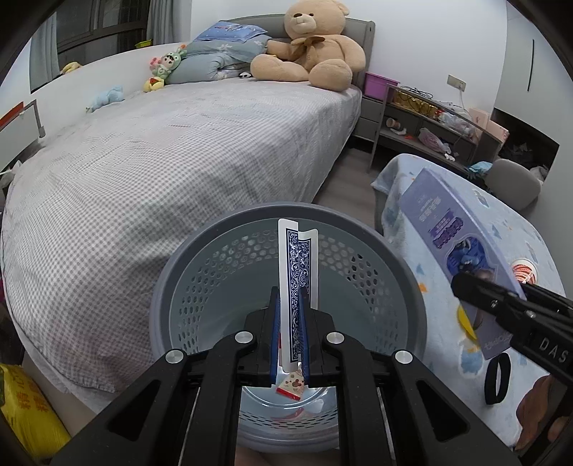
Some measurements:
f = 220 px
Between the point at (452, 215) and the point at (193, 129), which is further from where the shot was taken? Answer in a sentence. Measured from the camera, the farther of the point at (193, 129) and the point at (452, 215) is the point at (193, 129).
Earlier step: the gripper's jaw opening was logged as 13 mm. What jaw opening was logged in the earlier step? 13 mm
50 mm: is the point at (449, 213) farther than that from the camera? Yep.
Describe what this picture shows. A black gripper reaches over a round grey basin with holes in its sides, beside a bed with a large teddy bear and a table with a patterned cloth, while a hand holds another dark gripper on the right.
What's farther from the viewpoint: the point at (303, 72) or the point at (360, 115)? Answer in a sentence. Between the point at (303, 72) and the point at (360, 115), the greater distance from the camera belongs to the point at (360, 115).
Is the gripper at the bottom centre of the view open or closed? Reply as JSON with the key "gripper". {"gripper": "closed"}
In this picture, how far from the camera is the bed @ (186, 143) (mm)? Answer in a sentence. In camera coordinates, the bed @ (186, 143) has a depth of 291 mm.
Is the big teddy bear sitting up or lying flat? Sitting up
